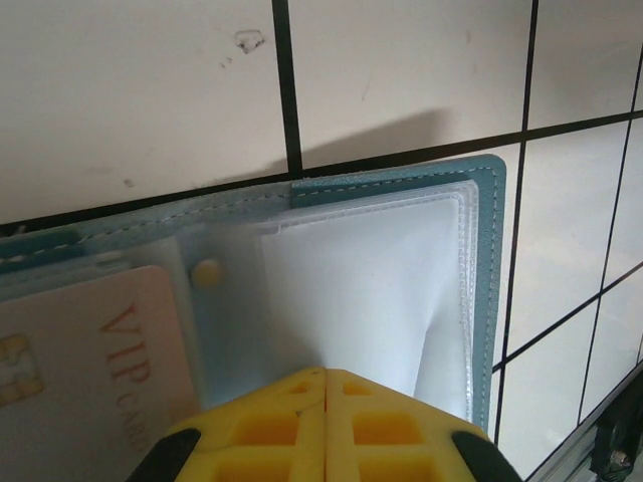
1. From this vantage point, how far off is the pinkish credit card at (90, 367)? In cm, please. Format: JSON
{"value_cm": 6.8}
2. What is the distance between the camera and the surface at (557, 46)? In cm, please. Format: JSON
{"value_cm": 14.6}
3. Find the depth of the surface at (563, 190). In cm, please. Format: JSON
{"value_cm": 17.5}
4. Say the depth of the surface at (318, 46). In cm, please. Format: JSON
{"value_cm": 9.0}
5. Depth estimate for the surface at (569, 163), please. In cm, please. Format: JSON
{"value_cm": 17.3}
6. Along the viewing direction, how far away is the surface at (123, 332)? In cm, please. Format: JSON
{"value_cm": 7.0}
7. Would you say the surface at (289, 19) or the surface at (489, 449) is farther from the camera? Format: JSON
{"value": "surface at (289, 19)"}
